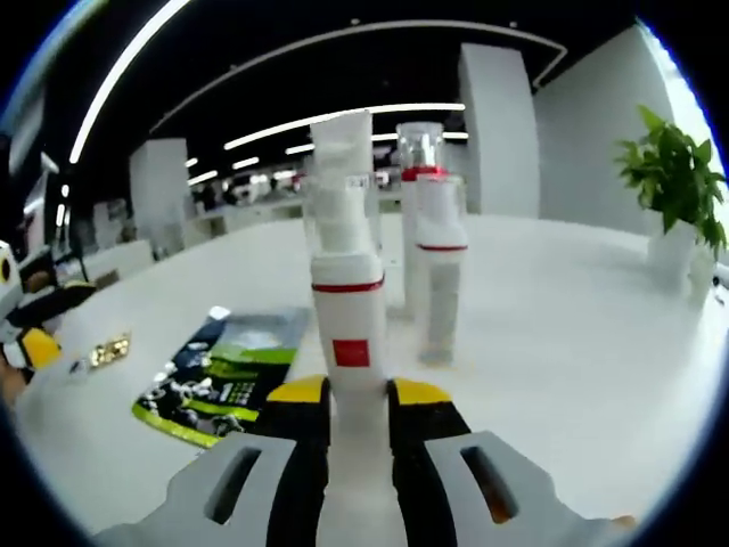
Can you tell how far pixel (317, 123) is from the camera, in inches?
7.6
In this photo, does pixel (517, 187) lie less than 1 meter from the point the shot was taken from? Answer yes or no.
No
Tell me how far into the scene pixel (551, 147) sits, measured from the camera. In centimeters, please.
204.6
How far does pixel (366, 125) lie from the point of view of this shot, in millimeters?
183
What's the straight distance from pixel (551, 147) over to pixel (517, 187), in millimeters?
1006
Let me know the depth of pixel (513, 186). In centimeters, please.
210.7
